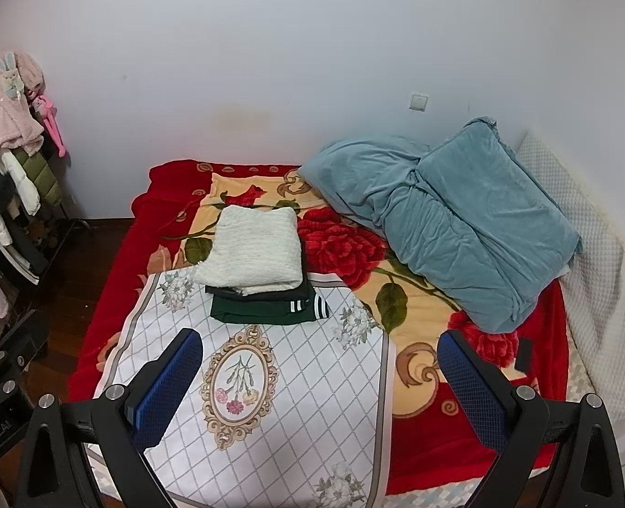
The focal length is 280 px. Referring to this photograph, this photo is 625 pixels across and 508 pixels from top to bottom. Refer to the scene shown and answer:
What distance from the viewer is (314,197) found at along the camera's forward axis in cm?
112.0

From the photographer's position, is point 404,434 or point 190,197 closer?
point 404,434

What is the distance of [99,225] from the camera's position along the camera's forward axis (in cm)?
145.3

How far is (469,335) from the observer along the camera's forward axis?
0.735 metres

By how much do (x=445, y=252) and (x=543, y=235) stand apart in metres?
0.350

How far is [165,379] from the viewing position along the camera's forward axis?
0.079m

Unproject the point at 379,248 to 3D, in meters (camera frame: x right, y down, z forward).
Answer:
(0.228, -0.018, 0.946)

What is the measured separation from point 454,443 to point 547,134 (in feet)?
4.778

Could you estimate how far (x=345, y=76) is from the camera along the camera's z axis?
0.930 m

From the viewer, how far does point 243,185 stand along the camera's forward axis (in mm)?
1141

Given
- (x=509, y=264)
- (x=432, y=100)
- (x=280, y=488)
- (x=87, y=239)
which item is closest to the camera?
(x=280, y=488)

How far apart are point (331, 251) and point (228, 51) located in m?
0.843

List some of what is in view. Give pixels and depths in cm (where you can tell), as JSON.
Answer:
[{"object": "red floral blanket", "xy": [354, 250], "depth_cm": 93.6}, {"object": "white quilted headboard", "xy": [611, 269]}, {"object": "bunched blue quilt", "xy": [449, 208], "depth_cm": 82.2}, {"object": "white diamond-patterned cloth", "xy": [283, 397], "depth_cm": 62.0}, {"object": "white knit sweater", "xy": [252, 248], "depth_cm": 70.0}]

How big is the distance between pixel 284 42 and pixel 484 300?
1.107 metres

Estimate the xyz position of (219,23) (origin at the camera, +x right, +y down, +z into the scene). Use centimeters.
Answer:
(-34.1, -83.0, 73.3)

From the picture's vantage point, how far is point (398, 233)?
33.73 inches

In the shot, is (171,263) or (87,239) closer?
(171,263)

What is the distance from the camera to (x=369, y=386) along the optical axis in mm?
645
